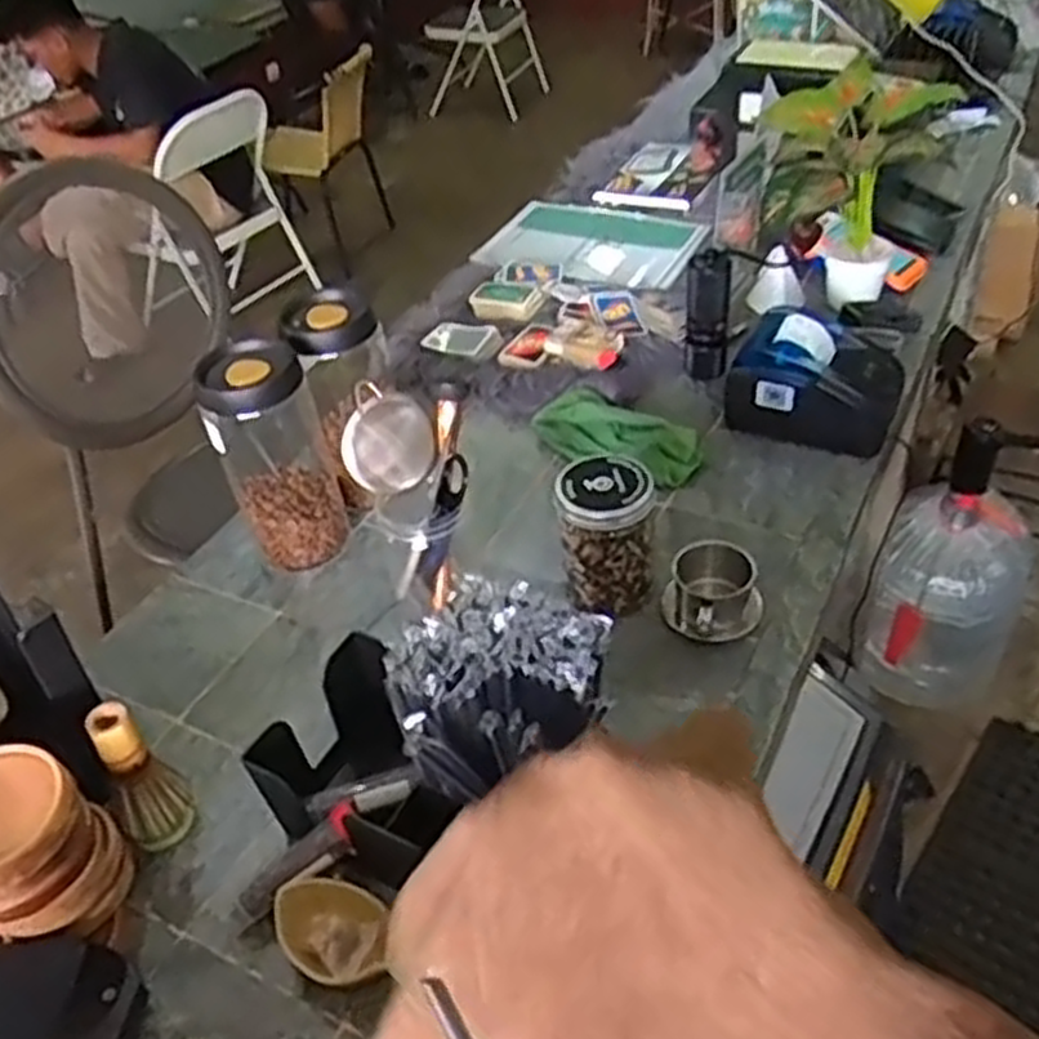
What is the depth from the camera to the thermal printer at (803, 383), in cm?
109.9
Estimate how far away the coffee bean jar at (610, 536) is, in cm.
91.0
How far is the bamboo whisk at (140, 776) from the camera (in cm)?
75.4
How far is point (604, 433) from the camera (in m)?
1.10
